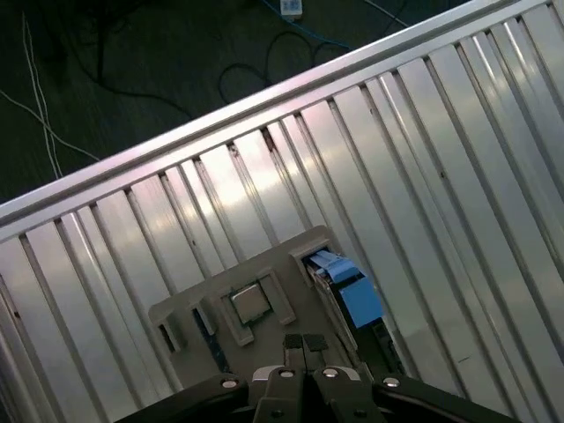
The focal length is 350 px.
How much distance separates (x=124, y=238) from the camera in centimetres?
37.1

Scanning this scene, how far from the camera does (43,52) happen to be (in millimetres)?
1195

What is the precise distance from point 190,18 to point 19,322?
117.2 centimetres

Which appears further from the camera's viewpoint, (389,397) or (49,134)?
(49,134)

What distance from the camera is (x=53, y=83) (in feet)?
3.922

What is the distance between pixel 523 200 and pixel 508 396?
0.217 m

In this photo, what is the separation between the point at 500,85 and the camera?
1.290ft

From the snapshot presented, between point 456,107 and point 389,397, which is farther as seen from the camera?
point 456,107

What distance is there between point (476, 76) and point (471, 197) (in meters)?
0.139

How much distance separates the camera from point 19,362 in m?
0.361

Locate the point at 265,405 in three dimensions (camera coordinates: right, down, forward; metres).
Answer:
(-0.004, 0.050, 0.092)

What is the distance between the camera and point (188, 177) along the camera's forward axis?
37.6 centimetres

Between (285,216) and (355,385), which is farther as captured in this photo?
(285,216)

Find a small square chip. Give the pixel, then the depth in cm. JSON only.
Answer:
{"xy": [251, 304], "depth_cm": 35.6}

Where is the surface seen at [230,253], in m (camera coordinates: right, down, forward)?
(-0.053, 0.040, 0.374)

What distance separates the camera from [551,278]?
1.268 feet

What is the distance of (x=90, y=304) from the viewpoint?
0.367m

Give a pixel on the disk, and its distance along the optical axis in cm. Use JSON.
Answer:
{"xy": [352, 298], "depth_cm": 21.7}

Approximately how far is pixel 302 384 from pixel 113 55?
138.3 cm
